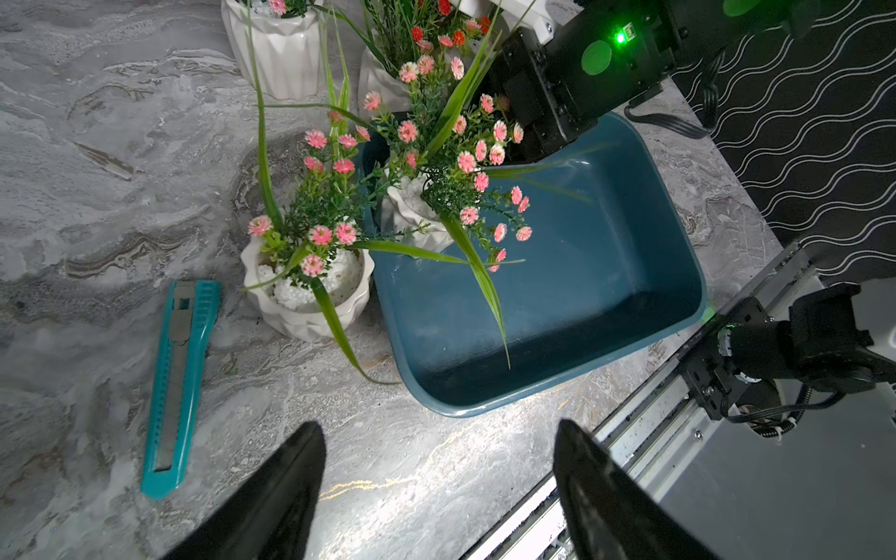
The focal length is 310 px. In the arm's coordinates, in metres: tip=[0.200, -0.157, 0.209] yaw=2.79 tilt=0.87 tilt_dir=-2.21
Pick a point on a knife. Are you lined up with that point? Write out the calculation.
Knife: pixel (178, 388)
Spot straight below the gripper: (371, 410)
Error right in the picture ≈ -0.141 m
Error up in the picture ≈ 0.018 m
Picture right, in the arm's axes = (cos(yaw), sin(yaw)) = (cos(2.79), sin(2.79)) = (-0.939, 0.344)
Picture up, in the arm's axes = (-sin(yaw), cos(yaw)) = (-0.344, -0.939)
Move = error right × picture right + error up × picture up = -0.141 × (-0.939, 0.344) + 0.018 × (-0.344, -0.939) = (0.126, -0.065) m
Target = tip + move = (0.200, -0.157) + (0.126, -0.065) = (0.326, -0.222) m
Length of the move = √(0.126² + (-0.065)²) = 0.142 m
Lined up (within 0.02 m)? 0.142 ≥ 0.02, so no
